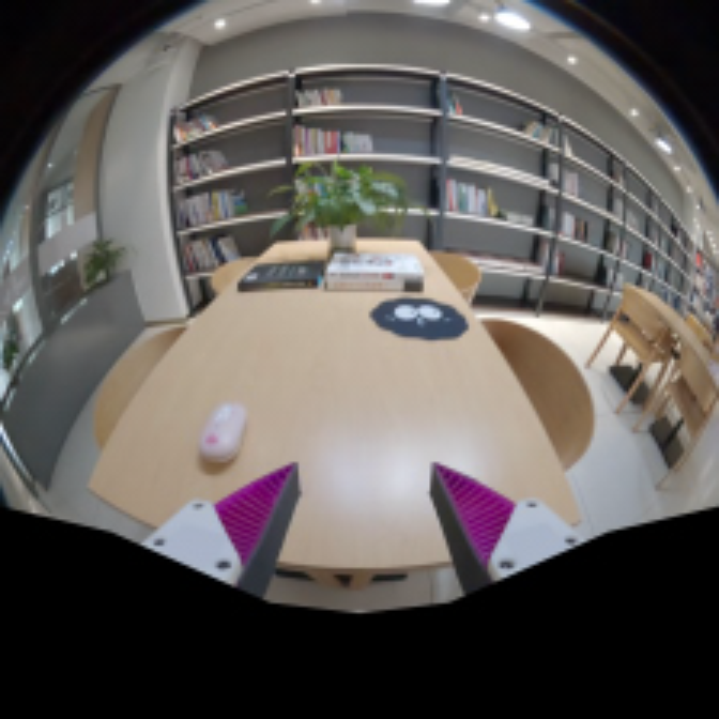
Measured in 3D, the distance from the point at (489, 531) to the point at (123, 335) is 303 centimetres.
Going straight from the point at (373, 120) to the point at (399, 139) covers 28 centimetres.
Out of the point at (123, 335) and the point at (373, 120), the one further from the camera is the point at (123, 335).
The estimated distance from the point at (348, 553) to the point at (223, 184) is 275 centimetres.
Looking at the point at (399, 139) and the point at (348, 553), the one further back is the point at (399, 139).
